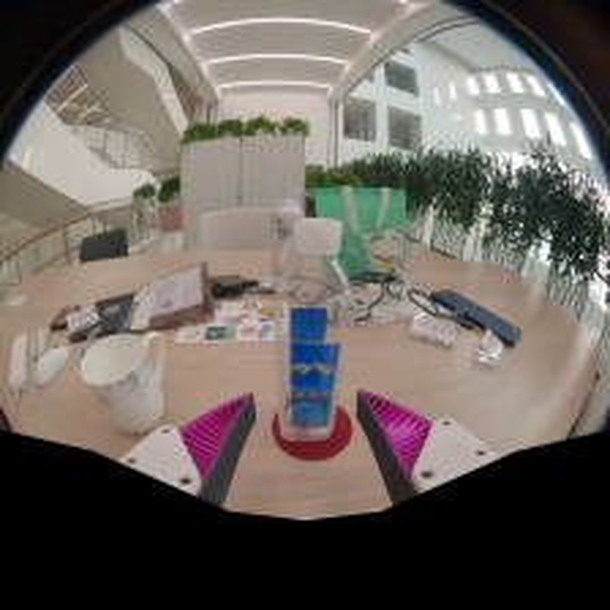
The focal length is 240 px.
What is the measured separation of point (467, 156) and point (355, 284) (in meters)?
2.85

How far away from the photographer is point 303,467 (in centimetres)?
18.7

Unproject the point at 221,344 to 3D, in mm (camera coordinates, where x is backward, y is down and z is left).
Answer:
(-360, 65, 135)

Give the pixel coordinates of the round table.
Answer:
[518,341]

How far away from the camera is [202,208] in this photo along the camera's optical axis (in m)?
2.56

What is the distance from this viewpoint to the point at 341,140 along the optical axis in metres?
4.63

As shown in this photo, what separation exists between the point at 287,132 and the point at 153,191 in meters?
1.94

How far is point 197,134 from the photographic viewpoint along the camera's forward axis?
2.15 meters

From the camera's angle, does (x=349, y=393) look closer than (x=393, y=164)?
Yes

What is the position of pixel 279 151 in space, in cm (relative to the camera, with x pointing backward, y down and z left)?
(-242.4, -183.4, 32.9)

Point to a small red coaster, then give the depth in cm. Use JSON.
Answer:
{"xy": [311, 450], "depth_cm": 20.3}

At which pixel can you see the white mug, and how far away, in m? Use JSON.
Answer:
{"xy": [123, 379], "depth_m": 0.156}

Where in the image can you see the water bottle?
(309, 333)

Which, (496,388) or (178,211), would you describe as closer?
(496,388)

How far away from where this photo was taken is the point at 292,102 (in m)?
4.21

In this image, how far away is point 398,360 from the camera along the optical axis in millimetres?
340

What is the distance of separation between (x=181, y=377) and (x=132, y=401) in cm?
11.9

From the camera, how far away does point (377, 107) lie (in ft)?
13.60

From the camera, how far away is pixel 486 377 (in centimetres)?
28.8

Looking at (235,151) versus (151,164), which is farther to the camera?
(151,164)

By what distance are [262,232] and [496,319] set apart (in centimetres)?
90.8
